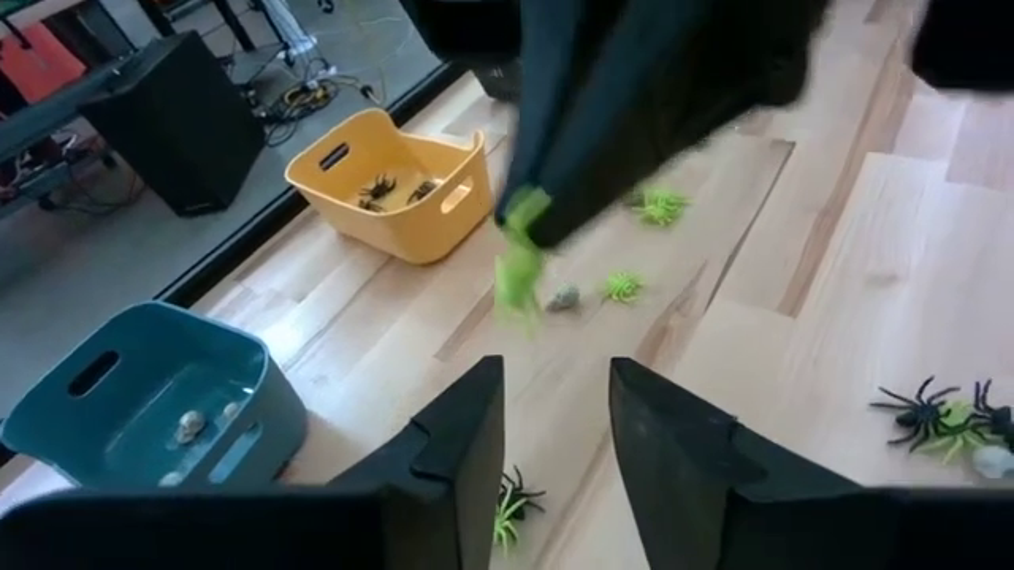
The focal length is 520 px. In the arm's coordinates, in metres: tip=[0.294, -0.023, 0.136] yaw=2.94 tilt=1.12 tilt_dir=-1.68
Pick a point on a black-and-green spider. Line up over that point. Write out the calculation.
Black-and-green spider: pixel (515, 499)
Going straight down, the gripper lands: below the picture
Error right in the picture ~ -0.039 m
Error up in the picture ~ 0.034 m
Picture right, in the arm's axes = (cos(yaw), sin(yaw)) = (cos(2.94), sin(2.94)) = (-0.980, 0.200)
Picture up, in the arm's axes = (-sin(yaw), cos(yaw)) = (-0.200, -0.980)
Move = error right * picture right + error up * picture up = -0.039 * (-0.980, 0.200) + 0.034 * (-0.200, -0.980) = (0.031, -0.041) m
Target = tip + move = (0.294, -0.023) + (0.031, -0.041) = (0.325, -0.064) m
Distance to move = sqrt(0.031**2 + (-0.041)**2) = 0.051 m
Lined up before the move (within 0.02 m)? 0.051 >= 0.02, so no
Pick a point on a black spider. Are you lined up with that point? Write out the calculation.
Black spider: pixel (921, 418)
Going straight down, the gripper lands: below the picture
Error right in the picture ~ 0.143 m
Error up in the picture ~ 0.051 m
Picture right, in the arm's axes = (cos(yaw), sin(yaw)) = (cos(2.94), sin(2.94)) = (-0.980, 0.200)
Picture up, in the arm's axes = (-sin(yaw), cos(yaw)) = (-0.200, -0.980)
Move = error right * picture right + error up * picture up = 0.143 * (-0.980, 0.200) + 0.051 * (-0.200, -0.980) = (-0.150, -0.021) m
Target = tip + move = (0.294, -0.023) + (-0.150, -0.021) = (0.144, -0.044) m
Distance to move = sqrt((-0.150)**2 + (-0.021)**2) = 0.151 m
Lined up (within 0.02 m)? 0.151 >= 0.02, so no
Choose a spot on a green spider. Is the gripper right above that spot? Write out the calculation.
Green spider: pixel (962, 437)
Going straight down, the gripper lands: below the picture
Error right in the picture ~ 0.153 m
Error up in the picture ~ 0.039 m
Picture right, in the arm's axes = (cos(yaw), sin(yaw)) = (cos(2.94), sin(2.94)) = (-0.980, 0.200)
Picture up, in the arm's axes = (-sin(yaw), cos(yaw)) = (-0.200, -0.980)
Move = error right * picture right + error up * picture up = 0.153 * (-0.980, 0.200) + 0.039 * (-0.200, -0.980) = (-0.158, -0.008) m
Target = tip + move = (0.294, -0.023) + (-0.158, -0.008) = (0.136, -0.031) m
Distance to move = sqrt((-0.158)**2 + (-0.008)**2) = 0.158 m
Lined up (within 0.02 m)? 0.158 >= 0.02, so no
